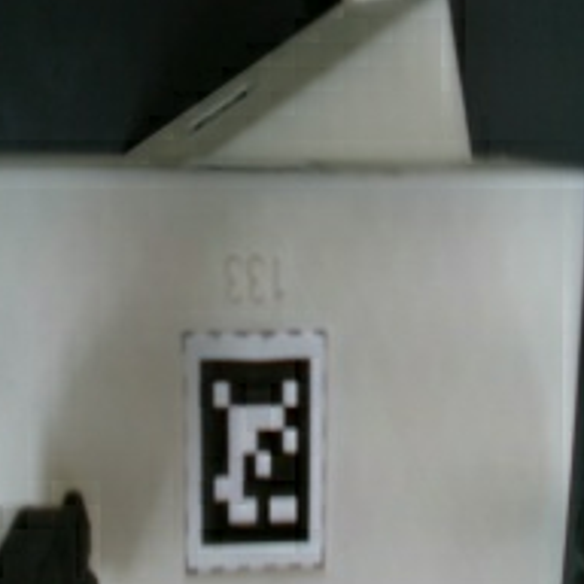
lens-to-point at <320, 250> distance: 8.5 cm
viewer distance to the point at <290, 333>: 8.7 cm
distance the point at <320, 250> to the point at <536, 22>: 21.8 cm
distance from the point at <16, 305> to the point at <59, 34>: 17.4 cm
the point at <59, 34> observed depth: 22.9 cm
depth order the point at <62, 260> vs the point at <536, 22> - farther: the point at <536, 22>
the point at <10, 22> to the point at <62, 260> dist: 18.6 cm
